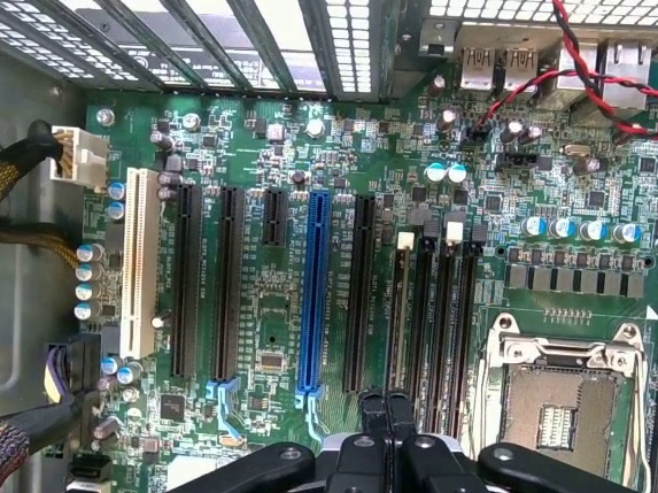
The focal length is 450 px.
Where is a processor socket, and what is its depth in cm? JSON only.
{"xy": [560, 409], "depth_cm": 20.7}
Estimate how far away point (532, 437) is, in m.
0.21
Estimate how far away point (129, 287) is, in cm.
20.1
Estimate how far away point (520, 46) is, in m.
0.18
